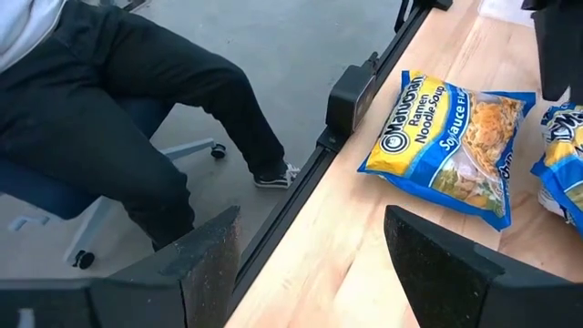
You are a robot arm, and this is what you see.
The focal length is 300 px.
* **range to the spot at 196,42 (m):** 1.639
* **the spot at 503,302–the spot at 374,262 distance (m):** 0.178
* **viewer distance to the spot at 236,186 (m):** 1.147
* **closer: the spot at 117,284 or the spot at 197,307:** spot at 117,284
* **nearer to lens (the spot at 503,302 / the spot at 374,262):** spot at 503,302
